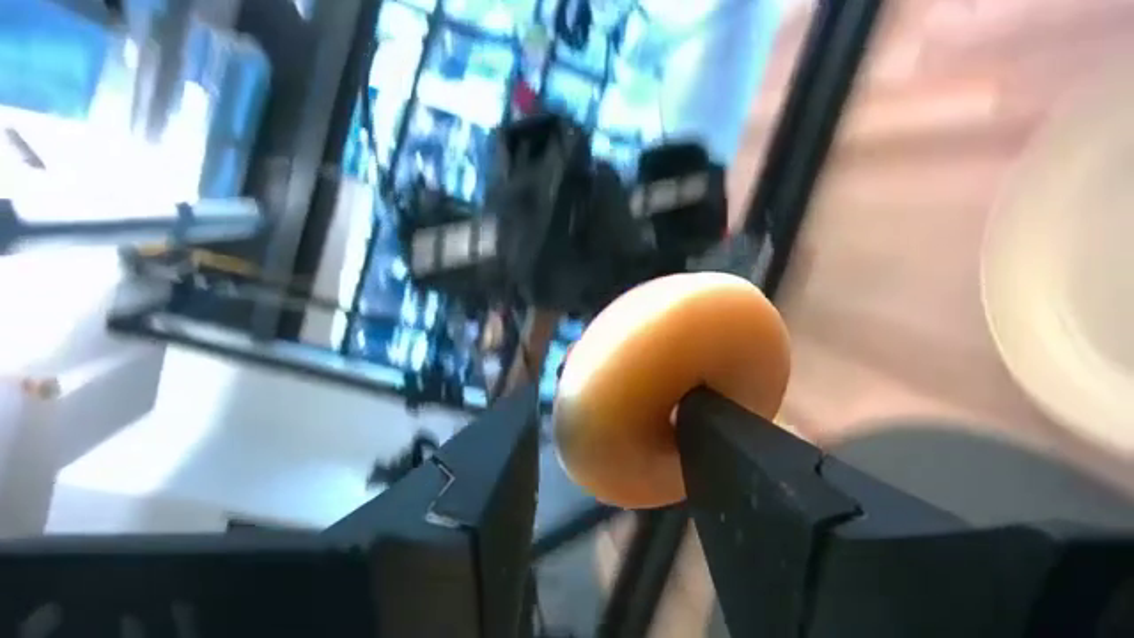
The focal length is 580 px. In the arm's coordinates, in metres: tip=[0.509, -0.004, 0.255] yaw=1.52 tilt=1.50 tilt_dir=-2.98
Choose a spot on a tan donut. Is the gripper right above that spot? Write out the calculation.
Tan donut: at (668, 387)
Going straight down, the gripper lands at: (619, 412)
Gap right in the image ≈ 0.012 m
Gap up in the image ≈ -0.004 m
Image right, in the arm's axes = (cos(yaw), sin(yaw)) = (cos(1.52), sin(1.52)) = (0.051, 0.999)
Image up, in the arm's axes = (-sin(yaw), cos(yaw)) = (-0.999, 0.051)
Move = gap right * image right + gap up * image up = 0.012 * (0.051, 0.999) + (-0.004) * (-0.999, 0.051) = (0.005, 0.012) m
Goal = tip + move = (0.509, -0.004) + (0.005, 0.012) = (0.514, 0.008) m
Distance to move = sqrt(0.005^2 + 0.012^2) = 0.013 m
Lined up (within 0.02 m)? 0.013 < 0.02, so yes
